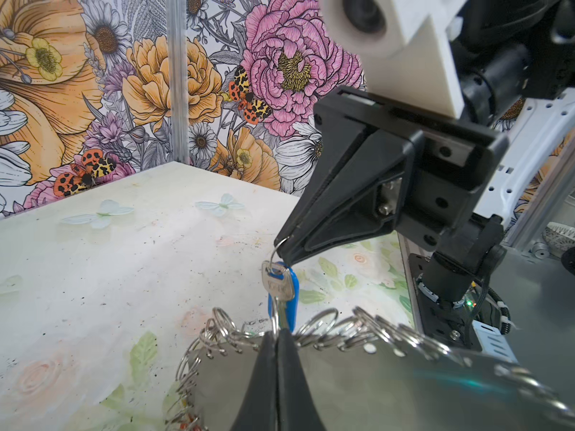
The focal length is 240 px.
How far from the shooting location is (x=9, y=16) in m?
0.378

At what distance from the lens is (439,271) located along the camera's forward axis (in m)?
0.391

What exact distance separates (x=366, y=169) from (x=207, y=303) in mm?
300

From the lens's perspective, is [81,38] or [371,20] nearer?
[371,20]

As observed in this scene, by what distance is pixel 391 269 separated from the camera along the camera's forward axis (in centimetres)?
47.7

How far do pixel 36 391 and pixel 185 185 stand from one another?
0.480m

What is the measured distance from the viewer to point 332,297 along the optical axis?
392 millimetres

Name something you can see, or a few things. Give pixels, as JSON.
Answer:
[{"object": "blue key", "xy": [287, 295]}]

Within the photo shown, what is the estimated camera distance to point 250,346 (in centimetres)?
11.1

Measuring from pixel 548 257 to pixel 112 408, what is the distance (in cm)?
88.4

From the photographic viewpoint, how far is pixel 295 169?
0.757m

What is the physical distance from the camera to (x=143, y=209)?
20.15 inches

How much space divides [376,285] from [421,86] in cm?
37.0

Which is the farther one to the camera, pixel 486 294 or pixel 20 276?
pixel 486 294

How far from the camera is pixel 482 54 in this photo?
154 millimetres

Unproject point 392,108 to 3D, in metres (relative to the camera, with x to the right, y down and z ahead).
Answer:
(0.057, -0.055, 0.134)

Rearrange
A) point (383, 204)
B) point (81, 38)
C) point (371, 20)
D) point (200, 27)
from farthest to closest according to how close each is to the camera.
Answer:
point (200, 27)
point (81, 38)
point (383, 204)
point (371, 20)

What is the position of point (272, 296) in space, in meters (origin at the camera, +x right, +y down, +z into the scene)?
(-0.009, 0.041, 0.132)
